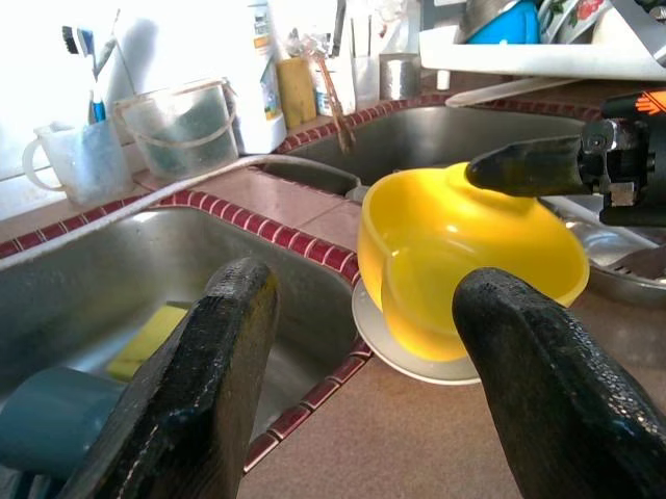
> Now determine: the spot at <394, 143> or the white plate located at <417, 364>, which is farther from the camera?
the spot at <394, 143>
> Which one's nearer, the spot at <256, 40> or the spot at <465, 468>?
the spot at <465, 468>
> Of the two, the spot at <173, 20> and the spot at <498, 153>, which is closest to the camera?
the spot at <498, 153>
